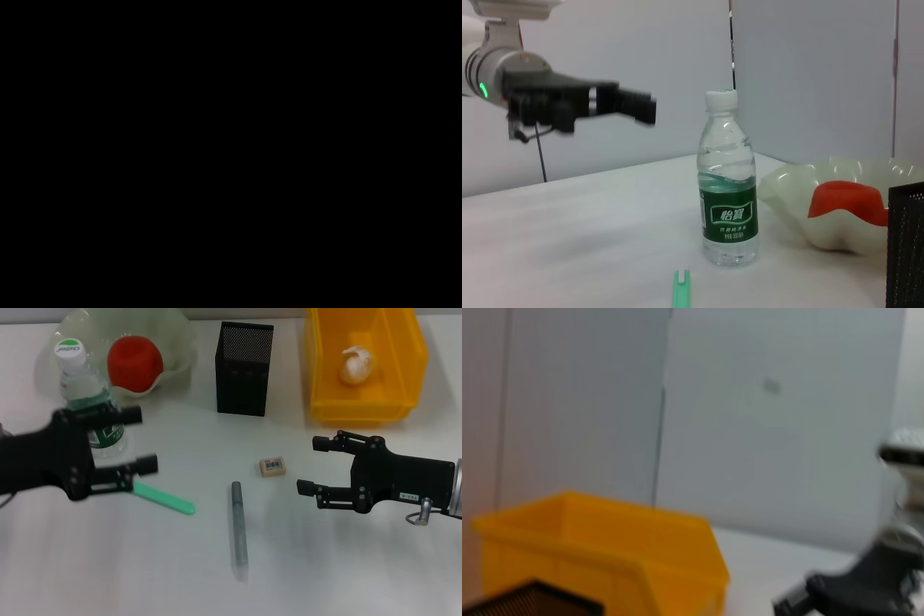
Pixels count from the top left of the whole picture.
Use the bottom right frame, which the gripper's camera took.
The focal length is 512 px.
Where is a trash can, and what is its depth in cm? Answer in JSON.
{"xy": [606, 557], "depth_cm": 44.1}
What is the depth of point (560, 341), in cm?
64.2
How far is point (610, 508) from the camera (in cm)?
59.4
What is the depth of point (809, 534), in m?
0.910
